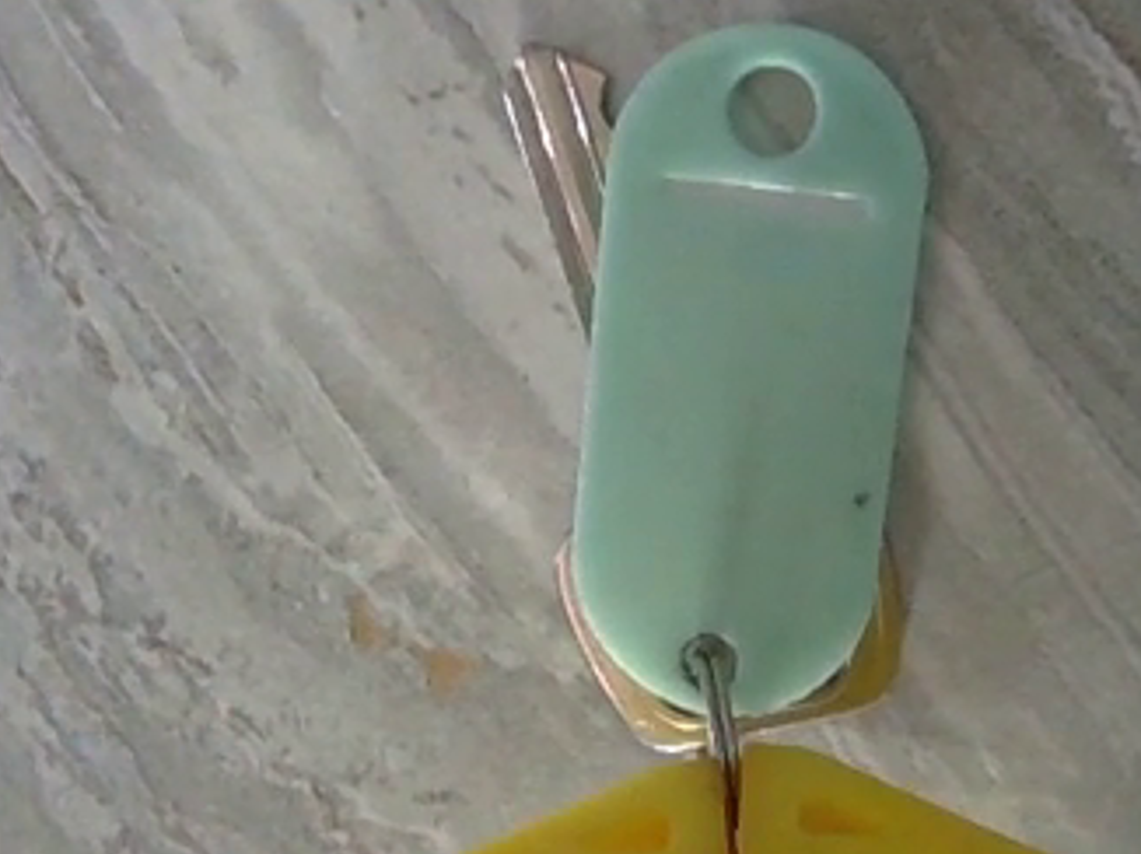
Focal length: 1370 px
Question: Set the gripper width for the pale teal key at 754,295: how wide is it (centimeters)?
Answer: ~2.2 cm

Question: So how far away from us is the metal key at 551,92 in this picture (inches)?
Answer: ~3.9 in

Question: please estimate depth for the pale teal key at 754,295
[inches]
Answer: ~3.7 in

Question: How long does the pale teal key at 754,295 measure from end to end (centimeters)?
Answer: ~4.2 cm

